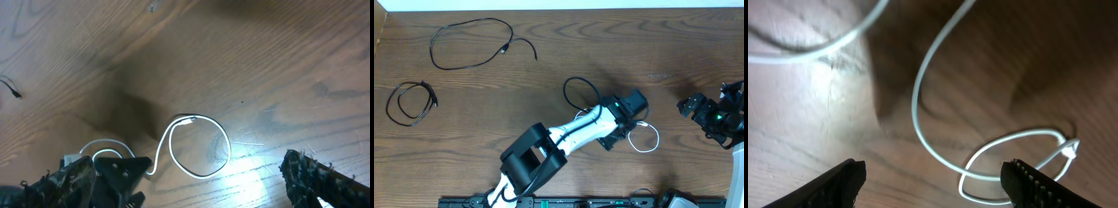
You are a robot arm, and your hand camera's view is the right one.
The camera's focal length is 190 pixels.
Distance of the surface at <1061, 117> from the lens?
about 13.4cm
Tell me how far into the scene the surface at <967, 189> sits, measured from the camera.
about 17.1cm
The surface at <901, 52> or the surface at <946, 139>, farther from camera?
the surface at <946, 139>
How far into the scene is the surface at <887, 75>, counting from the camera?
about 9.7cm
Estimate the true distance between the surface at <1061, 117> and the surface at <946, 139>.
about 8.4cm
